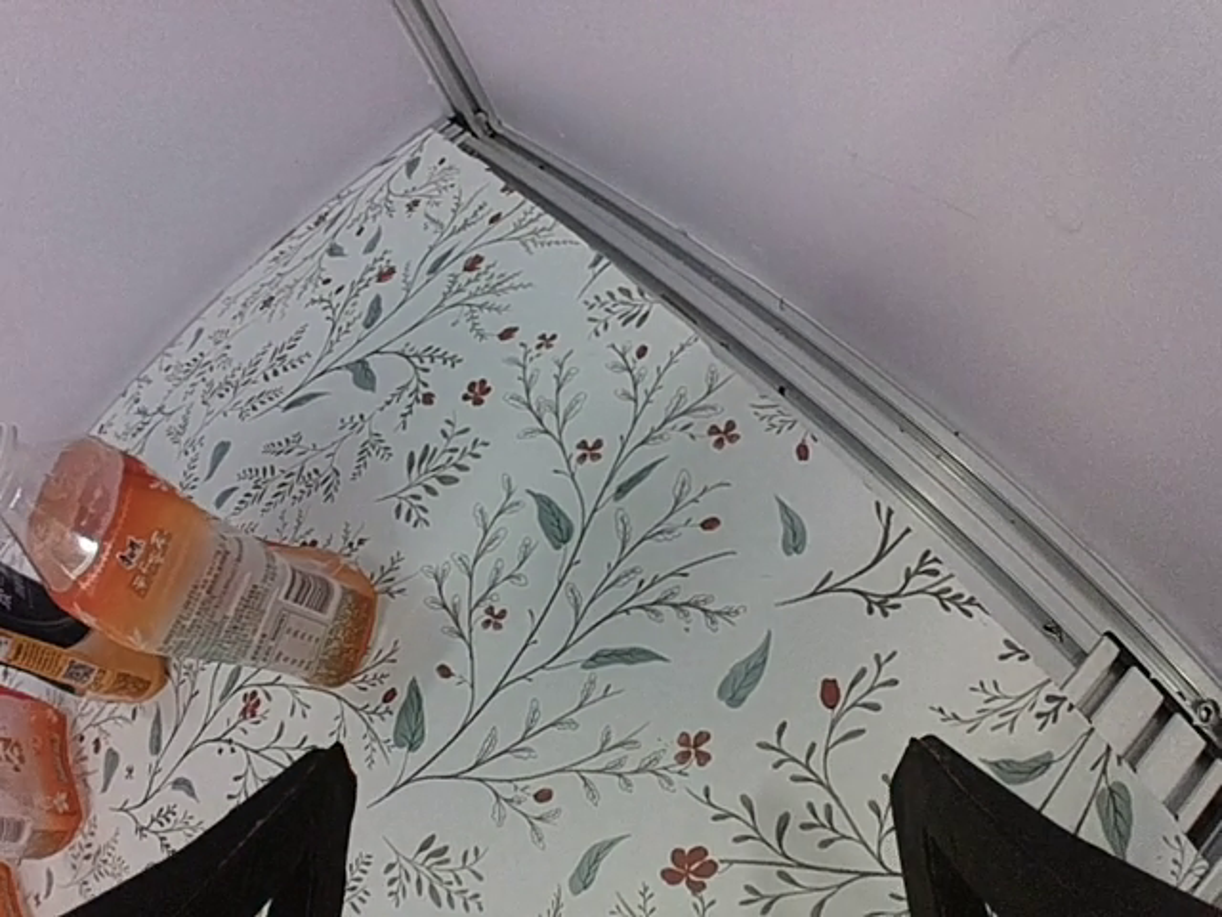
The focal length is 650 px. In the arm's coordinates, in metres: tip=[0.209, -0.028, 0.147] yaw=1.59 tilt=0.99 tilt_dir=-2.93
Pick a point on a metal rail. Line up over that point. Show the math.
Metal rail: pixel (841, 383)
Going straight down, the gripper lands at: (735, 787)
Gap right in the image: about 0.064 m
Gap up in the image: about 0.170 m
Image right, in the arm's axes = (cos(yaw), sin(yaw)) = (cos(1.59), sin(1.59)) = (-0.019, 1.000)
Image up, in the arm's axes = (-sin(yaw), cos(yaw)) = (-1.000, -0.019)
Move = gap right * image right + gap up * image up = 0.064 * (-0.019, 1.000) + 0.170 * (-1.000, -0.019) = (-0.171, 0.061) m
Goal = tip + move = (0.209, -0.028) + (-0.171, 0.061) = (0.038, 0.033) m
Length of the move = sqrt((-0.171)^2 + 0.061^2) = 0.182 m
Lined up to begin with (within 0.02 m)? 0.182 >= 0.02, so no
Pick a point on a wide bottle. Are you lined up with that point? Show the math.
Wide bottle: pixel (212, 575)
Going straight down, the gripper lands at: (735, 787)
Gap right in the image: about -0.153 m
Gap up in the image: about 0.060 m
Image right, in the arm's axes = (cos(yaw), sin(yaw)) = (cos(1.59), sin(1.59)) = (-0.019, 1.000)
Image up, in the arm's axes = (-sin(yaw), cos(yaw)) = (-1.000, -0.019)
Move = gap right * image right + gap up * image up = -0.153 * (-0.019, 1.000) + 0.060 * (-1.000, -0.019) = (-0.057, -0.154) m
Goal = tip + move = (0.209, -0.028) + (-0.057, -0.154) = (0.152, -0.182) m
Length of the move = sqrt((-0.057)^2 + (-0.154)^2) = 0.164 m
Lined up (within 0.02 m)? 0.164 >= 0.02, so no
